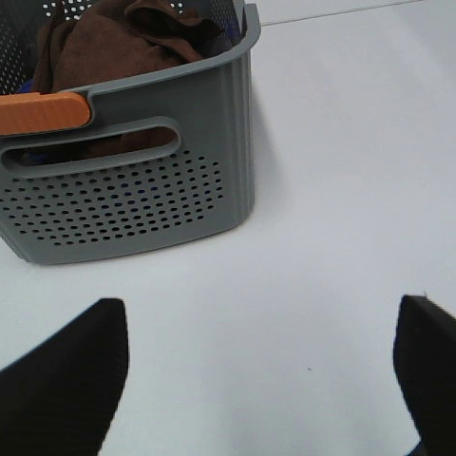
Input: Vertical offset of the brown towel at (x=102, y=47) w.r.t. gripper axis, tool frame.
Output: Up by 5.6 centimeters
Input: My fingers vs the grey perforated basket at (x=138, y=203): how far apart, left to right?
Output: Left by 9.4 centimeters
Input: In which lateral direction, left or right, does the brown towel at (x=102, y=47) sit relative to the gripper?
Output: Left
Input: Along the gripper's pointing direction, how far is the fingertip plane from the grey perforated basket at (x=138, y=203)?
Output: 25.3 centimeters
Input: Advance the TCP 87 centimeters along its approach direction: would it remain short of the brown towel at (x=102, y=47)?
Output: Nope
